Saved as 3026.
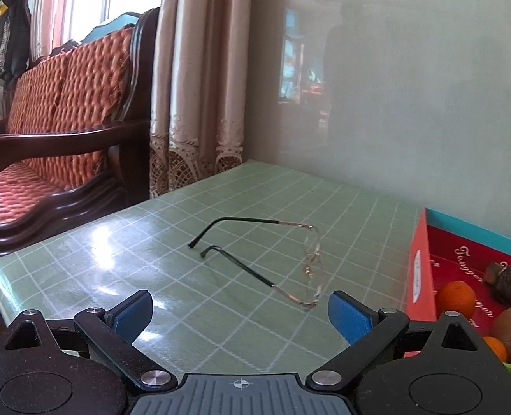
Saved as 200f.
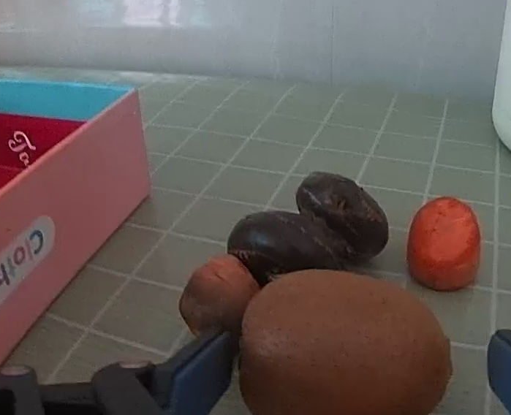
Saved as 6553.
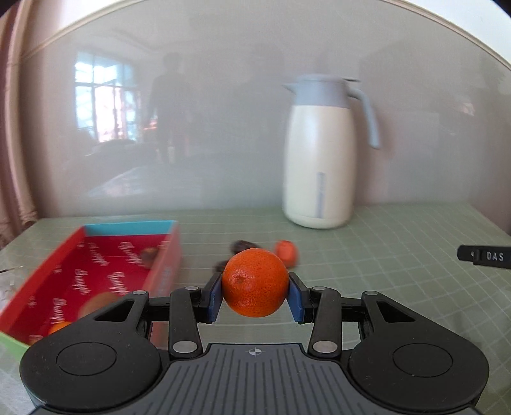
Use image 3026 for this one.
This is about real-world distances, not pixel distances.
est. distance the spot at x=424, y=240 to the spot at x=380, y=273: 64 mm
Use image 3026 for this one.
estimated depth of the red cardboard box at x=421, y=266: 211 mm
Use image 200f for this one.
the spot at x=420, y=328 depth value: 137 mm
